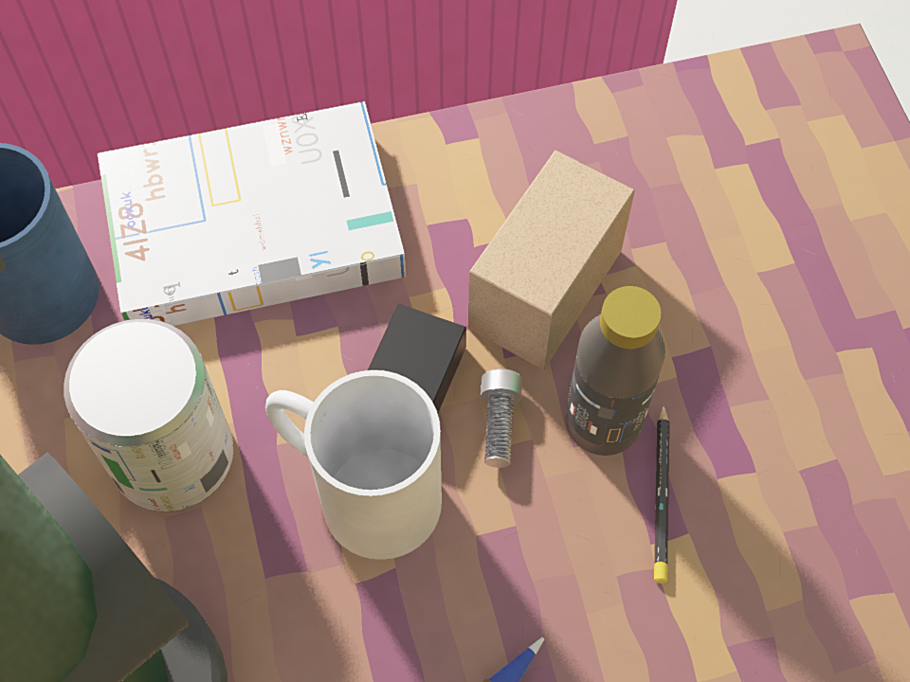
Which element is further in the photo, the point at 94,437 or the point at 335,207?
the point at 335,207

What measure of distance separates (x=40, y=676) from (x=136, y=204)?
408 mm

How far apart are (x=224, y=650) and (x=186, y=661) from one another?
0.132 ft

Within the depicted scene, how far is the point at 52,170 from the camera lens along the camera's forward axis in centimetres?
132.1

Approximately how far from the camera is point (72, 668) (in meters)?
0.527

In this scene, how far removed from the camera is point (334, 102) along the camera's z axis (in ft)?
4.391

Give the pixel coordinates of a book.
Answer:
(249, 216)

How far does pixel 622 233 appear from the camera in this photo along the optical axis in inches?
32.18

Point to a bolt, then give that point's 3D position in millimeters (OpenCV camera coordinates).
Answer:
[500,413], at (27, 43, 774)

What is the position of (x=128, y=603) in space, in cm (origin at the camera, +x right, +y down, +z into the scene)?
(-13.5, 10.9, 53.8)

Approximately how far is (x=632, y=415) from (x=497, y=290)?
10.6 centimetres

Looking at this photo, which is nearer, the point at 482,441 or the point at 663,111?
the point at 482,441

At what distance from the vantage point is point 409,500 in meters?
0.682

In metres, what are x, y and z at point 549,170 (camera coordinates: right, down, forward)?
(0.057, -0.103, 0.788)

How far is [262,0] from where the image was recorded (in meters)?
1.182

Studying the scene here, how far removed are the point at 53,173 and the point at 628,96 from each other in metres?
0.676

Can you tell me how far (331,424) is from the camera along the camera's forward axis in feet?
2.351

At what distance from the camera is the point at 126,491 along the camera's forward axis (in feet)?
2.447

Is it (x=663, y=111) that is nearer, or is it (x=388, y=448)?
(x=388, y=448)
